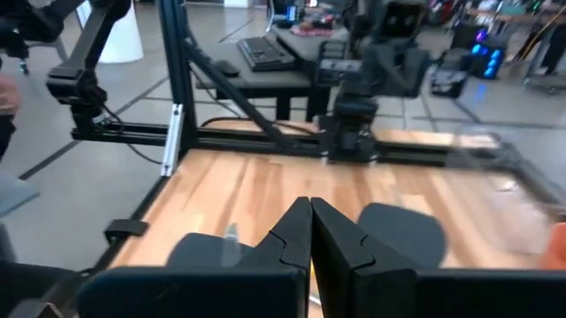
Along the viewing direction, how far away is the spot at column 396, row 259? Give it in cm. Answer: Looks like 6.2 cm.
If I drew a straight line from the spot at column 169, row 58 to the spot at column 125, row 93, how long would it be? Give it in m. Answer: Estimated: 2.897 m.
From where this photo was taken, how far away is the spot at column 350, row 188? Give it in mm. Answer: Somewhere near 565 mm.
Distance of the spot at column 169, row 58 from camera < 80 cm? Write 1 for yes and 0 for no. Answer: 1
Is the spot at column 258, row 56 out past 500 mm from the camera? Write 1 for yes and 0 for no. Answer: 1
